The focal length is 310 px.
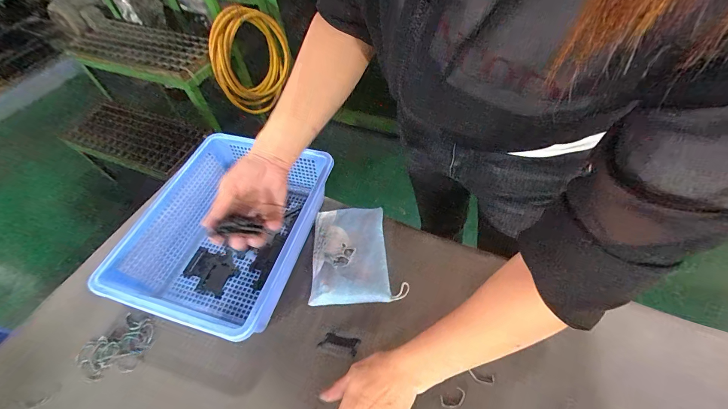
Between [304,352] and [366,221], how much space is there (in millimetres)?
219

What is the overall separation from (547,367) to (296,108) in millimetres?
459

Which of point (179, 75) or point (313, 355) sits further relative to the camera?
point (179, 75)

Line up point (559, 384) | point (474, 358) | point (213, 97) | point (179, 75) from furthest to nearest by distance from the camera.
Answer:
1. point (213, 97)
2. point (179, 75)
3. point (559, 384)
4. point (474, 358)

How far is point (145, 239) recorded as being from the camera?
45.7 centimetres

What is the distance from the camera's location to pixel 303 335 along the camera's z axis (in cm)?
44.5

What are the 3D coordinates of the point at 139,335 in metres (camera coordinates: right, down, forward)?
(-0.333, 0.195, 0.459)

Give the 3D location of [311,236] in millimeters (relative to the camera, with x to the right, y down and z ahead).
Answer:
(-89, 54, 529)

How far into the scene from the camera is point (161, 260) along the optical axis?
488mm

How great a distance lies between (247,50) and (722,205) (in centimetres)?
159.8

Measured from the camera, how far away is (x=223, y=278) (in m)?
0.497

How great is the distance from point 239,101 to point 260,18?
344mm

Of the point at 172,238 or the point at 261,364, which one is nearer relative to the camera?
the point at 261,364

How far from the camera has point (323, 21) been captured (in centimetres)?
36.5

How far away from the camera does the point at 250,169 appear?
37.2 cm

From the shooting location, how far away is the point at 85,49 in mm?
1351

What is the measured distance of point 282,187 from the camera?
398 mm

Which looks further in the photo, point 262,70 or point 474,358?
point 262,70

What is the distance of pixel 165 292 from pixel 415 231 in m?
0.415

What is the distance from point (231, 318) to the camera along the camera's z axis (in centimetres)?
46.5

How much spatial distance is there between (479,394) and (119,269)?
509mm

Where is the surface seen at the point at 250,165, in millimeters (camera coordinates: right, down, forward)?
(-136, -47, 372)

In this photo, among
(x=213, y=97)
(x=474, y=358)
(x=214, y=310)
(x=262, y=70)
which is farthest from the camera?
(x=262, y=70)
